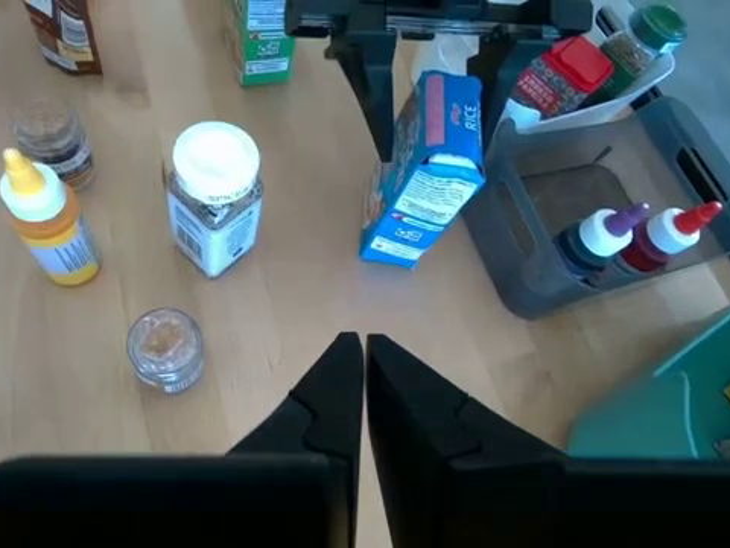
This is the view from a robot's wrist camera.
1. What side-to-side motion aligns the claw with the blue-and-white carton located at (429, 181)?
5.1 centimeters right.
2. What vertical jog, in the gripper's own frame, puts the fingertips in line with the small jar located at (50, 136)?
2.7 centimeters up.
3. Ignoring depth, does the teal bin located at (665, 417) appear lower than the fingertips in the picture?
Yes.
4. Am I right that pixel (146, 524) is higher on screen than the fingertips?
No.
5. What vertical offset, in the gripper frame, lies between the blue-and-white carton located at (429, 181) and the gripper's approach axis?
0.4 centimeters up.
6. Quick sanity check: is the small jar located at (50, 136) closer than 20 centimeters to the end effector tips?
No.
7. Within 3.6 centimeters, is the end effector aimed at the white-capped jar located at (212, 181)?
No.
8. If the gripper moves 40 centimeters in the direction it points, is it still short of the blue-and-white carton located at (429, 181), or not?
No.
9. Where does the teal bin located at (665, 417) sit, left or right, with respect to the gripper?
Right.
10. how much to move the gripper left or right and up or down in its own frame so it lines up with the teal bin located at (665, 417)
16.8 centimeters right, 10.5 centimeters down.
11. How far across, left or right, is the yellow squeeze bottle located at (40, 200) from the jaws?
14.8 centimeters left.
